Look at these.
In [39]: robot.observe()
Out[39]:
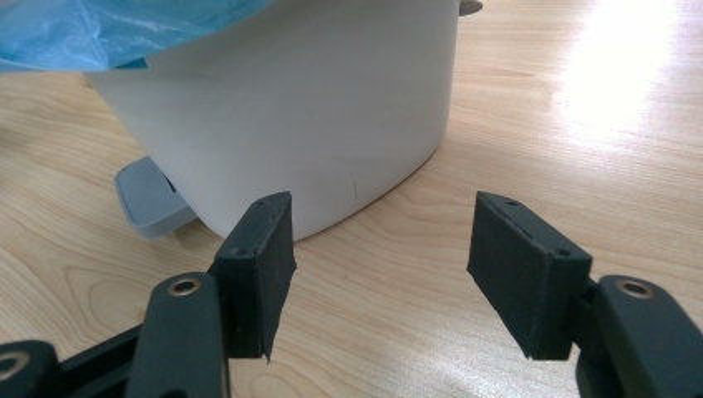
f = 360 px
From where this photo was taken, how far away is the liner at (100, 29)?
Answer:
Maybe 0.089 m.
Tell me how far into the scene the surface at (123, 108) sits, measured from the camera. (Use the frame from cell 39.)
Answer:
Close to 0.137 m.
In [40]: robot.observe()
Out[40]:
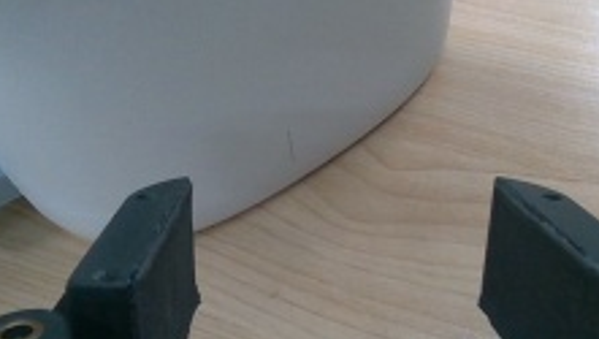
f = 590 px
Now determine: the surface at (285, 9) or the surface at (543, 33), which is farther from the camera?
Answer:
The surface at (543, 33) is further away.
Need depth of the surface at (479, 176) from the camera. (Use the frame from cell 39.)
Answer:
Estimated at 0.217 m.
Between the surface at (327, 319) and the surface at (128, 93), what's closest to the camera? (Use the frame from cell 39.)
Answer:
The surface at (128, 93) is nearer the lens.
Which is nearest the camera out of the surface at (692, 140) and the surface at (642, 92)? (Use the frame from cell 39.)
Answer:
The surface at (692, 140) is nearer the lens.
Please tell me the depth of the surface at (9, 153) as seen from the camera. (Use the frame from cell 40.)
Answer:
I'd estimate 0.162 m.
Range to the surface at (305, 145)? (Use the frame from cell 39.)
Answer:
0.159 m, roughly.
